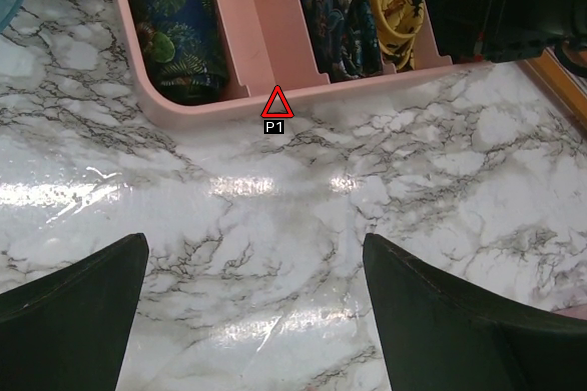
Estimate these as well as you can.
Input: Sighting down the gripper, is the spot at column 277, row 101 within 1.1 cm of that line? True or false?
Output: False
